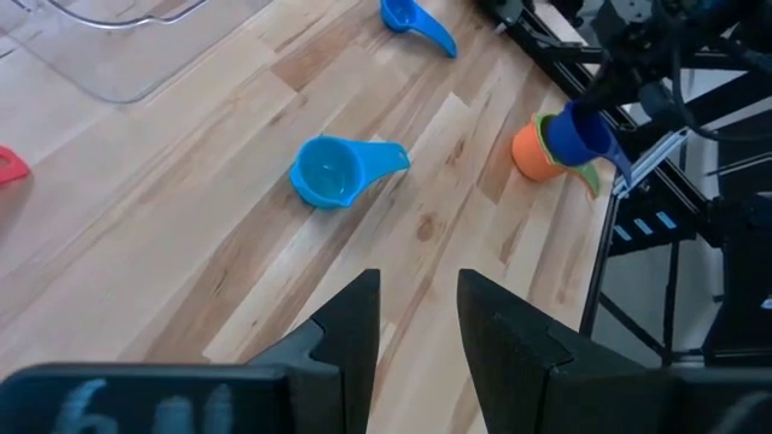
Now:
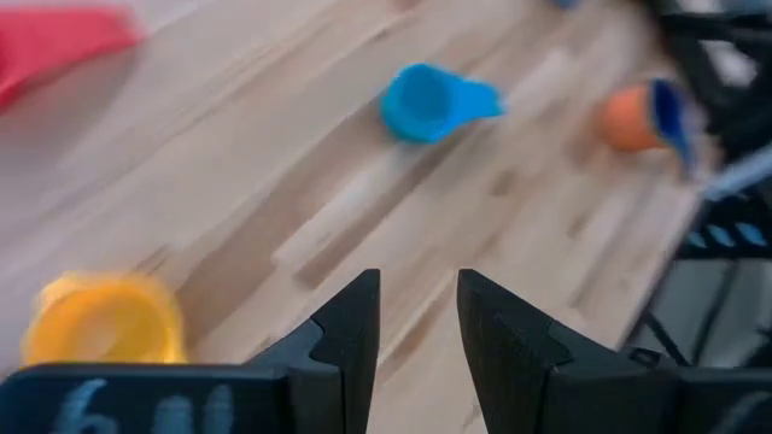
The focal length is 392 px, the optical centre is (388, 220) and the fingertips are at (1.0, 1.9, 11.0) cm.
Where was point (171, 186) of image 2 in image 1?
[83, 305]
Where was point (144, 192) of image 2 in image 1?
[52, 318]
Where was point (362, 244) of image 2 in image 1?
[298, 315]
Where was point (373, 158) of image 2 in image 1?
[292, 232]
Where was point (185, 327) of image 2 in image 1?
out of view
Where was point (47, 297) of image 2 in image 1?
out of view
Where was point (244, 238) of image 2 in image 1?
[170, 341]
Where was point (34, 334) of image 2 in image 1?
out of view
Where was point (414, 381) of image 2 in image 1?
out of view
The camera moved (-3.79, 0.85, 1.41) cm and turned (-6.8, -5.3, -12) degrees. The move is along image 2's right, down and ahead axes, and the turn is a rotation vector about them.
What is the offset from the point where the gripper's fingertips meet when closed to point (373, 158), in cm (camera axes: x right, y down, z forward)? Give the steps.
In image 1: (292, 232)
Lens distortion: small
With the camera's turn undone = (292, 232) rotated by (6.8, 5.3, 12) degrees = (333, 170)
Shift in x = 333 - 373 = -40 px
Pixels from centre = 333 - 388 = -55 px
Depth = (focal length * move right - pixels from centre * move ahead) / shift = (392 * (-3.79) - (-55) * 1.41) / (-40) = (-1485.68 - (-77.55)) / (-40) = -1408.13 / (-40) = 35.2 cm
Right of the camera = (x - centre x) * depth / focal length = (373 - 388) * 35.2 / 392 = -1.3 cm
Down from the camera = (y - centre y) * depth / focal length = (158 - 220) * 35.2 / 392 = -5.6 cm
From the fingertips = (right, down, depth) - fingertips = (-1.3, -5.6, 35.2) - (1.0, 1.9, 11.0) = (-2.3, -7.5, 24.2) cm
Would closing now pinch that exact spot? no
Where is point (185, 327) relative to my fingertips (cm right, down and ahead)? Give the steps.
In image 1: out of view, so can't triangulate
Estimated depth ≈ 27.3 cm
Right of the camera ≈ -14.3 cm
Down from the camera ≈ 7.5 cm
From the fingertips = (right, down, depth) - fingertips = (-14.3, 7.5, 27.3) - (1.0, 1.9, 11.0) = (-15.3, 5.6, 16.3) cm
Would closing now pinch that exact spot? no
